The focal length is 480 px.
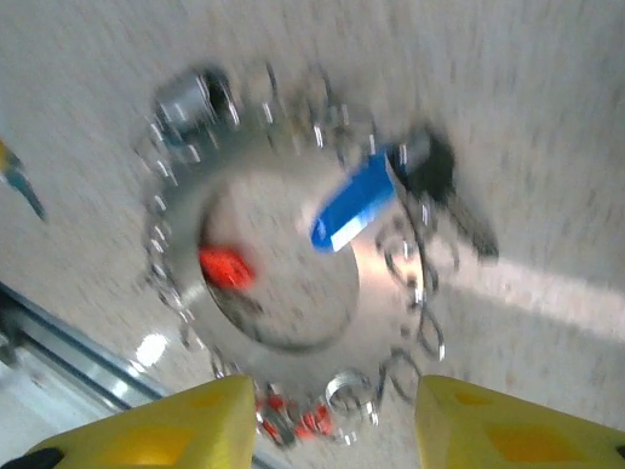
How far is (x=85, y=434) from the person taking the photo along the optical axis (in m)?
0.070

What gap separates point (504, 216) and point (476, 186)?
0.014 metres

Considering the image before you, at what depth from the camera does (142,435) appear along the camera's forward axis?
7.3cm

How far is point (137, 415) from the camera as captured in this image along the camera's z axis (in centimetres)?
7.5

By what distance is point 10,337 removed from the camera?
42.6 centimetres

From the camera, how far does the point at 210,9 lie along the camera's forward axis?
19.8 cm

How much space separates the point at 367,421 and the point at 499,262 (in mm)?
104

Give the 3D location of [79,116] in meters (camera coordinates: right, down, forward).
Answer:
(-0.133, -0.067, 0.272)

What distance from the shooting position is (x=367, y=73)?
16.8 cm

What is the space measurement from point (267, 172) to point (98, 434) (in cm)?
15.0

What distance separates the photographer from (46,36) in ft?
0.875

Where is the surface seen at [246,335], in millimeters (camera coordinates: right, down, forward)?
(-34, 52, 247)

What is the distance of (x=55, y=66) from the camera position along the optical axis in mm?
270

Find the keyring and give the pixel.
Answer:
(386,290)

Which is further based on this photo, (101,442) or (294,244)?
(294,244)

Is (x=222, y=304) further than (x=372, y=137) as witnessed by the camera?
Yes

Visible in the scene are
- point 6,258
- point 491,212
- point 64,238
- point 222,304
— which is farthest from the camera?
point 6,258

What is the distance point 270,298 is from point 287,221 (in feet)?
0.142
